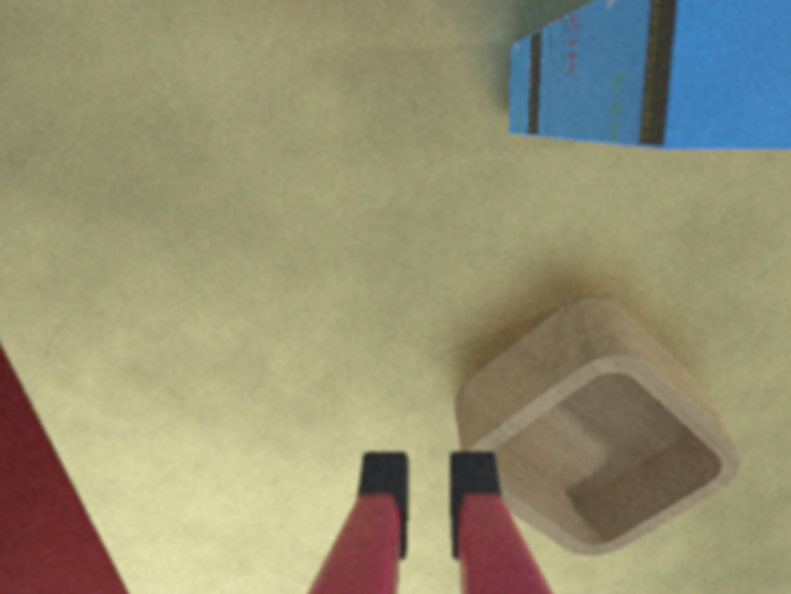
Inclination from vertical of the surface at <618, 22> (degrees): 0
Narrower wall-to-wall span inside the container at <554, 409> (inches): 2.9
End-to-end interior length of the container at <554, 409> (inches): 3.4
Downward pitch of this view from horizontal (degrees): 57
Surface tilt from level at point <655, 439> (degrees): 1
